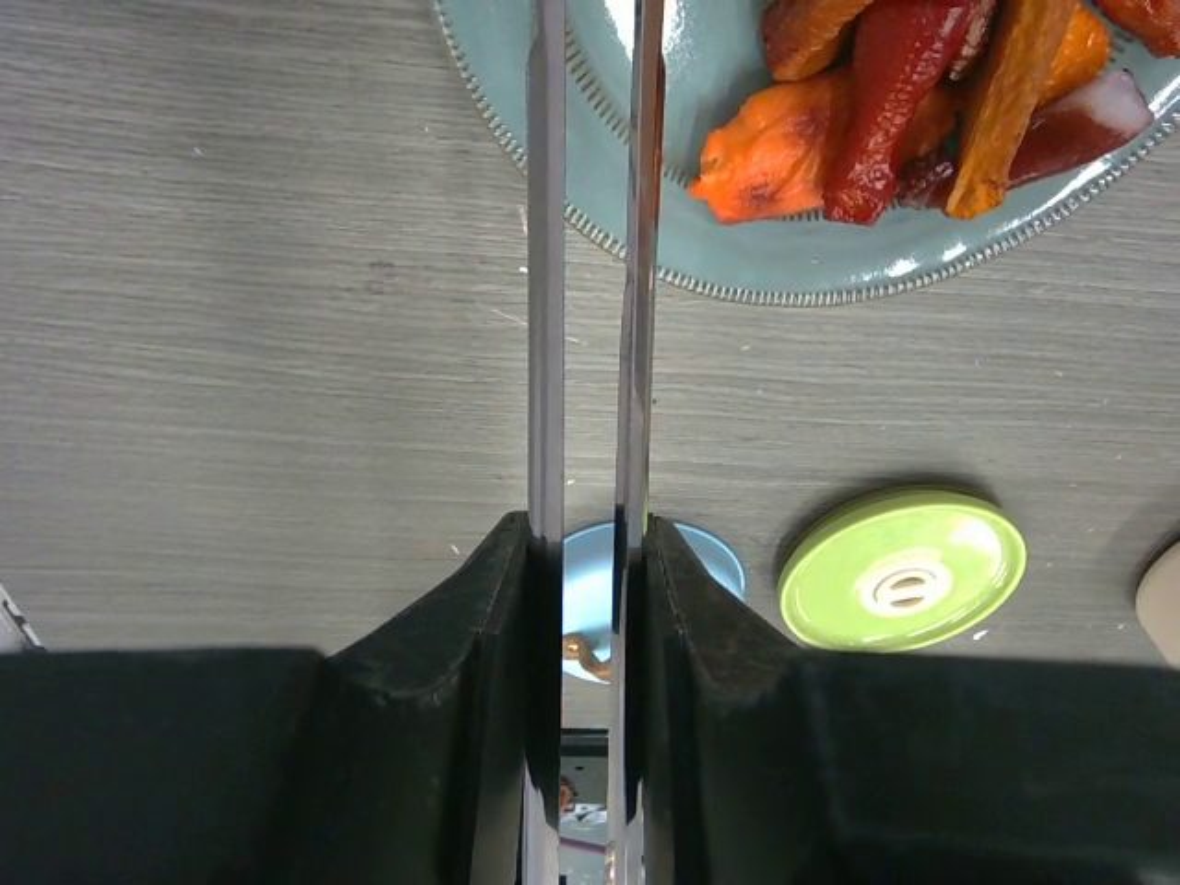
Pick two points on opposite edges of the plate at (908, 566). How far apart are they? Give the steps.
Actual span ≈ 11.4 cm
Opposite edges: (784, 569), (1024, 569)
Span in pixels = 1024 - 784 = 240 px
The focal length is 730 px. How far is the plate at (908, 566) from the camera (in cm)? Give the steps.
Distance = focal length * actual span / span in pixels = 730 * 11.4 / 240 = 34.7 cm
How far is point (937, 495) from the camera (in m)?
0.310
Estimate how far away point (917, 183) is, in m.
0.190
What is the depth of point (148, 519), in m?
0.321
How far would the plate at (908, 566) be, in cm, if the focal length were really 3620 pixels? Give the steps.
Distance = focal length * actual span / span in pixels = 3620 * 11.4 / 240 = 171.9 cm
